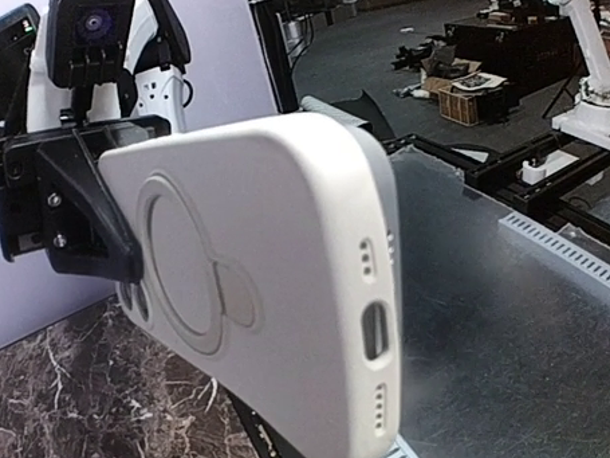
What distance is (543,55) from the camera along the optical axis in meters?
3.13

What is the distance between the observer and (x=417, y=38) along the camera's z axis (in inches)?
189.40

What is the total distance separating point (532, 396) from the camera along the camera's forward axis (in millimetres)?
404

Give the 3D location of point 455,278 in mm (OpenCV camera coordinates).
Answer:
(196, 62, 577)

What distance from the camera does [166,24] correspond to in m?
0.49

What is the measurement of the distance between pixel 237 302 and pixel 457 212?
65.0cm

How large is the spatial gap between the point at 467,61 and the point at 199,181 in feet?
12.14

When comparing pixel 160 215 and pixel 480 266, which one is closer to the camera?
pixel 160 215

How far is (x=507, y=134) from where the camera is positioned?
104.81 inches

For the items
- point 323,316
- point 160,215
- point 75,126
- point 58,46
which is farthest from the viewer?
point 75,126

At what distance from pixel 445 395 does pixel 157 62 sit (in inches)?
19.68

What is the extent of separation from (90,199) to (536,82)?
3768mm

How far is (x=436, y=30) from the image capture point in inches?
194.30

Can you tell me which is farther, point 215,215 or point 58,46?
point 58,46

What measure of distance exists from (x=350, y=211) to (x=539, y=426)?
0.42 metres

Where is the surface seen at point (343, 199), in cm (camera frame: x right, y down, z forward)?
(0.6, -0.5, 7.0)

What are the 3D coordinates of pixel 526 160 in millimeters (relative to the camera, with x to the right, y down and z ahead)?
(402, -128, 767)

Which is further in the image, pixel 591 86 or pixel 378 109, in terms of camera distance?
pixel 378 109

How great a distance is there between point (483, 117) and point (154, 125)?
9.896 ft

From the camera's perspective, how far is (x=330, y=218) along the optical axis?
0.07 meters

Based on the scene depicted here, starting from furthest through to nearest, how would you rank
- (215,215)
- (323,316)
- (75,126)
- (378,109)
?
(378,109) > (75,126) > (215,215) > (323,316)

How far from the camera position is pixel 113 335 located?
2.039 feet

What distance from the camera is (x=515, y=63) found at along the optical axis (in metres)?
3.04
